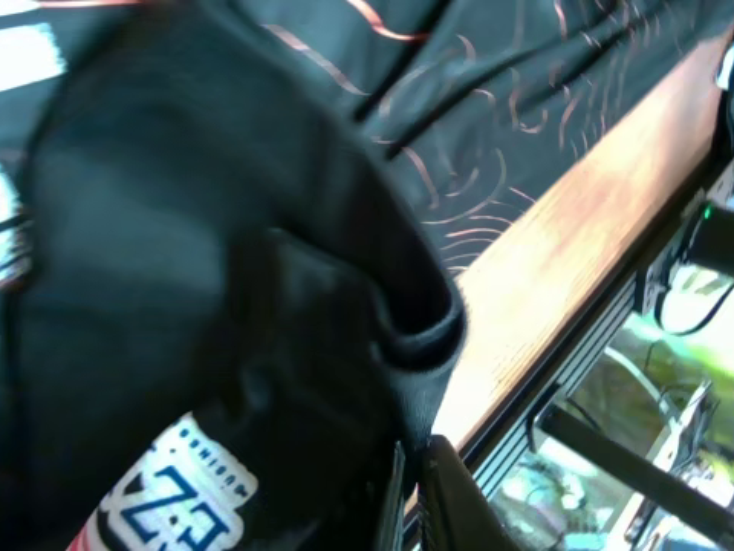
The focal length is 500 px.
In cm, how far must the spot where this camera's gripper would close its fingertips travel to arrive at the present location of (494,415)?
29.6

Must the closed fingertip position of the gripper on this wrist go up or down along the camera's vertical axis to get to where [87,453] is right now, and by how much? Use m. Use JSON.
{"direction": "down", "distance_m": 0.018}

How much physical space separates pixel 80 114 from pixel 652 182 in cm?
43.0

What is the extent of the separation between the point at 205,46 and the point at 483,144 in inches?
5.11

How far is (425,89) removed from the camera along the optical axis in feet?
0.63

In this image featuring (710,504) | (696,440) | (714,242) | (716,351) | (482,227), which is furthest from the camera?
(696,440)

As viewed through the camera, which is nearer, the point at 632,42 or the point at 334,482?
the point at 334,482

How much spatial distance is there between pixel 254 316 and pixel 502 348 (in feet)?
0.74

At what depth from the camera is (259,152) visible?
0.479 feet

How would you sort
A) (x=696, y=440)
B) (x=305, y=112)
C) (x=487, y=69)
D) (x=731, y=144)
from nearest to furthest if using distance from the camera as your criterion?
(x=305, y=112)
(x=487, y=69)
(x=731, y=144)
(x=696, y=440)

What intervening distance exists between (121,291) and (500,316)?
23.6cm

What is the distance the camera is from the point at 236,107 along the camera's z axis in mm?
140

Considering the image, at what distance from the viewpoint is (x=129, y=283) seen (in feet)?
0.48

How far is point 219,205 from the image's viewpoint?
150mm

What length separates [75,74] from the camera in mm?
124

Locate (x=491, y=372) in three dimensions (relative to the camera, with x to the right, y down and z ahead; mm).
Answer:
(88, 68, 342)

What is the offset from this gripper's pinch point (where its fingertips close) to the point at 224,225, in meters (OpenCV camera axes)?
(-0.051, -0.049, 0.058)

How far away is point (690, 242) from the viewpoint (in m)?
0.43

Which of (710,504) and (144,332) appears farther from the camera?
(710,504)

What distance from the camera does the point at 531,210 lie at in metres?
0.30

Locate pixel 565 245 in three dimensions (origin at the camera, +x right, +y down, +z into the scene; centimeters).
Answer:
(14.3, -2.1, 34.7)

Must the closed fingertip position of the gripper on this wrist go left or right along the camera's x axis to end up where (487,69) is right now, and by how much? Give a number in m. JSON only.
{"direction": "right", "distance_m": 0.043}

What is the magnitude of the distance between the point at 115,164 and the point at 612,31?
0.838 feet

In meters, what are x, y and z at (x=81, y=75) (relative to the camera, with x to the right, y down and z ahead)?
(-0.067, -0.047, 0.124)

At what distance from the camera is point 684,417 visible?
1.24m

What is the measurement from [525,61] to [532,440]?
29.0 cm

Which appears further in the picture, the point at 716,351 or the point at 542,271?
the point at 716,351
